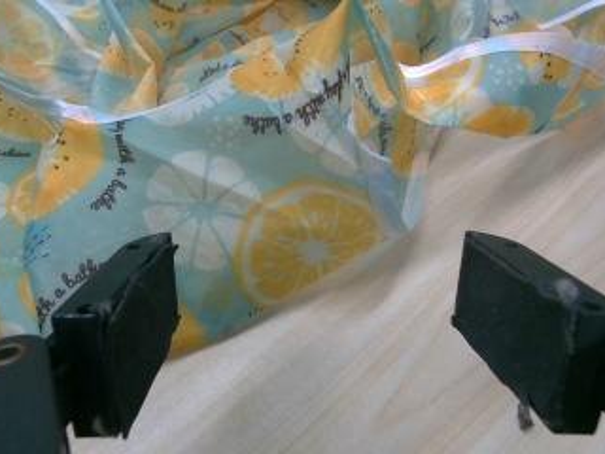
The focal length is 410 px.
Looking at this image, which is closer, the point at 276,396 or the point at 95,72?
the point at 276,396

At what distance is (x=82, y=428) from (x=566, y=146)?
21.5cm

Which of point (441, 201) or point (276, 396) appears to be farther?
point (441, 201)

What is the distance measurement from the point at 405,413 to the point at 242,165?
0.091m

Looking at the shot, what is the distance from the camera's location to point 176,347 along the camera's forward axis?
13.6 cm

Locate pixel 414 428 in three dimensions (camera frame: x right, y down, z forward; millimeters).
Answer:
(33, 60, 123)

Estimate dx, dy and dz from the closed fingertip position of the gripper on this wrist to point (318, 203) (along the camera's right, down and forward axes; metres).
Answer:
(-0.001, -0.014, 0.016)

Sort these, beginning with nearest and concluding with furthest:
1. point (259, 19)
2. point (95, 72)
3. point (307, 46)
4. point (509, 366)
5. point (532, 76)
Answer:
1. point (509, 366)
2. point (307, 46)
3. point (532, 76)
4. point (95, 72)
5. point (259, 19)

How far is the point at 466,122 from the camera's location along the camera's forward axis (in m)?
0.154

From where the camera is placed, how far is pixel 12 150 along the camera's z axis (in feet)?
0.623

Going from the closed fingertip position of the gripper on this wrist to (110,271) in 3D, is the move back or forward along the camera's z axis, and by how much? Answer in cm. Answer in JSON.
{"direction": "back", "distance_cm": 3.5}

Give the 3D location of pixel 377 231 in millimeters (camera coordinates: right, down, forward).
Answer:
(24, 2, 135)

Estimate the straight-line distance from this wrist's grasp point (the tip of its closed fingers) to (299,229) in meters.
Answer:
0.020

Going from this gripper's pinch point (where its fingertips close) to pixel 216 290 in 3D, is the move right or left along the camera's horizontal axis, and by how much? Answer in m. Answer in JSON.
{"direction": "left", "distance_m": 0.034}

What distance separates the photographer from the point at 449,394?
0.422ft

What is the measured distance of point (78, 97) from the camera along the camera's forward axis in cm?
20.9

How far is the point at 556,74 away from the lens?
0.167m

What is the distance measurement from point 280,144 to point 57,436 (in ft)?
0.309

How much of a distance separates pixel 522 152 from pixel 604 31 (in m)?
0.076

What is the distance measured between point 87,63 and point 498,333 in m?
0.238

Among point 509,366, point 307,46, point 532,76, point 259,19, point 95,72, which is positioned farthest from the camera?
point 259,19

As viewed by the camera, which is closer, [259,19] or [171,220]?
[171,220]

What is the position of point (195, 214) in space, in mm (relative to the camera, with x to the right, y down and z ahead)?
(-35, -4, 134)

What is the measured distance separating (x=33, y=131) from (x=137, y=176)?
0.096m

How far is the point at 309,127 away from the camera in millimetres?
120

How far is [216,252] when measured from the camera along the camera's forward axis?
134 mm

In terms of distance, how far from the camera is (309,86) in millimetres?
118
